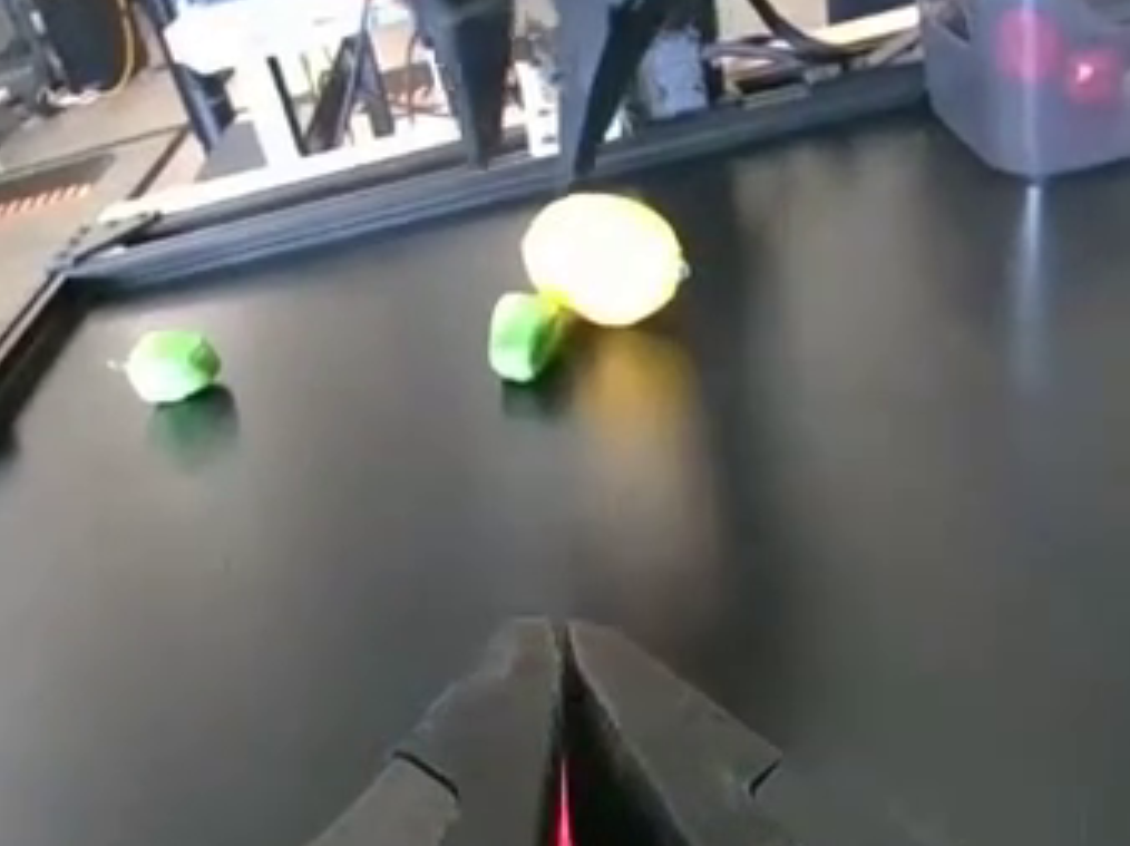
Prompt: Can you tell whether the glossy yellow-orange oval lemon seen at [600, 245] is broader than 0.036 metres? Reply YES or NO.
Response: YES

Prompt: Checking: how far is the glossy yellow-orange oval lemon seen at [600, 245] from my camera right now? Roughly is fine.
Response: ~0.42 metres

